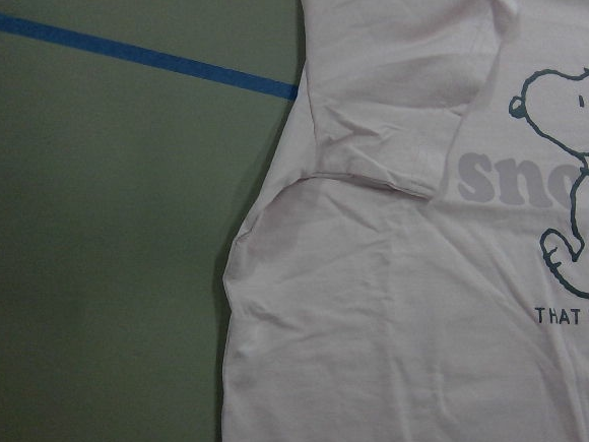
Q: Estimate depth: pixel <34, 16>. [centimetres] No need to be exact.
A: 27 centimetres
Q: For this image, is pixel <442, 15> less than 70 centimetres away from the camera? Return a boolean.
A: true
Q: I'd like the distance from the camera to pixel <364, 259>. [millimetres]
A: 287 millimetres
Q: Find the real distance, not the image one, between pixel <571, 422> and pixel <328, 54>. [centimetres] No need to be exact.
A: 28 centimetres
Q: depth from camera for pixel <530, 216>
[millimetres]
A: 313 millimetres
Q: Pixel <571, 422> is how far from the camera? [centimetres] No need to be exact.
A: 29 centimetres
